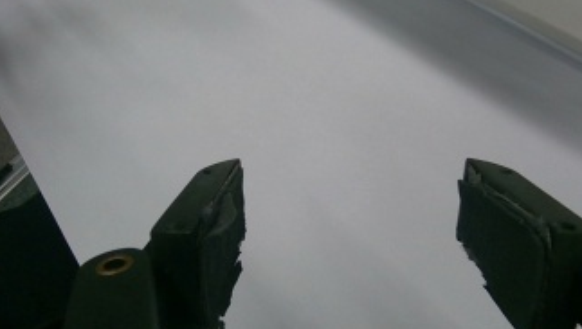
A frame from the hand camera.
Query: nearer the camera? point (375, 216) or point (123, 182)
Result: point (375, 216)
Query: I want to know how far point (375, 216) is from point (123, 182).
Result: 0.174 m
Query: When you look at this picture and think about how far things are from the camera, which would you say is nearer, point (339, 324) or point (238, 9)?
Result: point (339, 324)
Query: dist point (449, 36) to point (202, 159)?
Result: 0.175 m
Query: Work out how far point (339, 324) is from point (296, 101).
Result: 0.137 m
